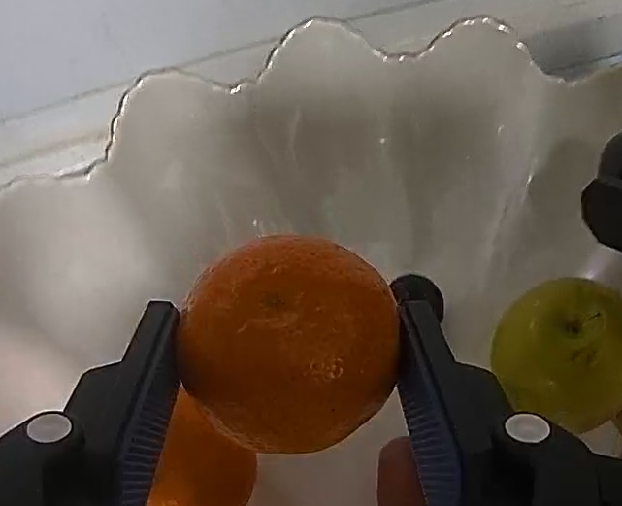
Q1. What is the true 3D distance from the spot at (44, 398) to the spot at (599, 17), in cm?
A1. Around 29cm.

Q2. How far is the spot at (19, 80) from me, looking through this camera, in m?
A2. Around 0.19m.

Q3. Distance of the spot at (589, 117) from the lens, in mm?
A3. Around 196mm.

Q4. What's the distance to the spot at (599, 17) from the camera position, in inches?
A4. Around 10in.

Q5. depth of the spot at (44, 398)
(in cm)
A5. Around 16cm.

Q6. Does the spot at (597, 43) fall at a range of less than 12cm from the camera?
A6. No.

